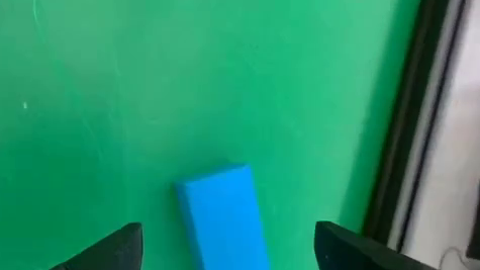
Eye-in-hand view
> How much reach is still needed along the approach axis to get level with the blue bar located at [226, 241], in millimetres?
approx. 15 millimetres
